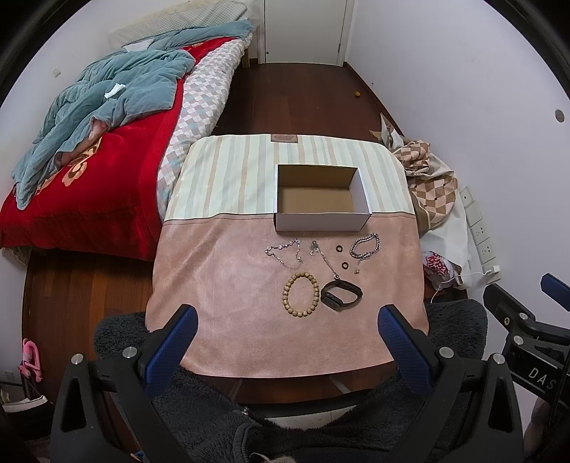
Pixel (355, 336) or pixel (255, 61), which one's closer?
pixel (355, 336)

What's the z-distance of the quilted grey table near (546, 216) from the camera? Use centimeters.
no quilted grey table in view

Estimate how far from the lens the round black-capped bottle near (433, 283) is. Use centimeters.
not in the image

